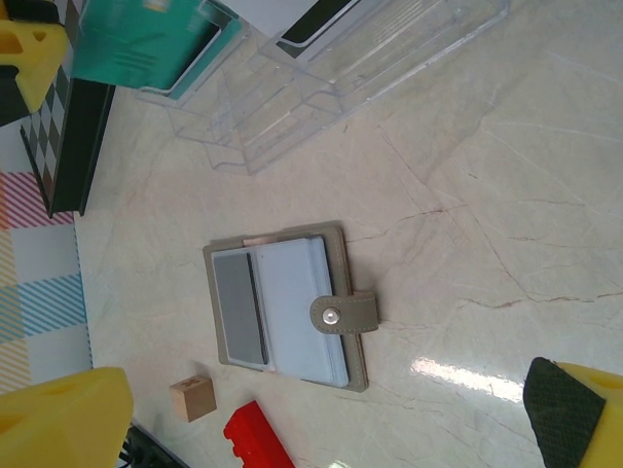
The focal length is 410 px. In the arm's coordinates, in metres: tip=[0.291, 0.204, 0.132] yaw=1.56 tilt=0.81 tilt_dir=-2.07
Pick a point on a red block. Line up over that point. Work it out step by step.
Red block: at (257, 445)
Going straight down, the gripper lands at: (513, 287)
Offset right in the picture ≈ -0.179 m
Offset up in the picture ≈ -0.154 m
Picture right, in the arm's axes = (cos(yaw), sin(yaw)) = (cos(1.56), sin(1.56)) = (0.011, 1.000)
Picture up, in the arm's axes = (-sin(yaw), cos(yaw)) = (-1.000, 0.011)
Move = offset right · picture right + offset up · picture up = -0.179 · (0.011, 1.000) + (-0.154) · (-1.000, 0.011) = (0.152, -0.181) m
New position = tip + move = (0.291, 0.204) + (0.152, -0.181) = (0.443, 0.023) m
Length of the move = √(0.152² + (-0.181)²) = 0.236 m
Lined up to begin with (within 0.02 m)? 0.236 ≥ 0.02, so no
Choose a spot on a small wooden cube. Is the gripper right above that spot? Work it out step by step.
Small wooden cube: at (192, 394)
Going straight down, the gripper lands at: (513, 287)
Offset right in the picture ≈ -0.270 m
Offset up in the picture ≈ -0.143 m
Picture right, in the arm's axes = (cos(yaw), sin(yaw)) = (cos(1.56), sin(1.56)) = (0.011, 1.000)
Picture up, in the arm's axes = (-sin(yaw), cos(yaw)) = (-1.000, 0.011)
Move = offset right · picture right + offset up · picture up = -0.270 · (0.011, 1.000) + (-0.143) · (-1.000, 0.011) = (0.140, -0.272) m
New position = tip + move = (0.291, 0.204) + (0.140, -0.272) = (0.431, -0.068) m
Length of the move = √(0.140² + (-0.272)²) = 0.306 m
Lined up (within 0.02 m)? 0.306 ≥ 0.02, so no
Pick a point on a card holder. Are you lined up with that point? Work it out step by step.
Card holder: at (345, 314)
Going straight down, the gripper lands at: (513, 287)
Offset right in the picture ≈ -0.082 m
Offset up in the picture ≈ -0.025 m
Picture right, in the arm's axes = (cos(yaw), sin(yaw)) = (cos(1.56), sin(1.56)) = (0.011, 1.000)
Picture up, in the arm's axes = (-sin(yaw), cos(yaw)) = (-1.000, 0.011)
Move = offset right · picture right + offset up · picture up = -0.082 · (0.011, 1.000) + (-0.025) · (-1.000, 0.011) = (0.024, -0.082) m
New position = tip + move = (0.291, 0.204) + (0.024, -0.082) = (0.315, 0.122) m
Length of the move = √(0.024² + (-0.082)²) = 0.085 m
Lined up (within 0.02 m)? 0.085 ≥ 0.02, so no
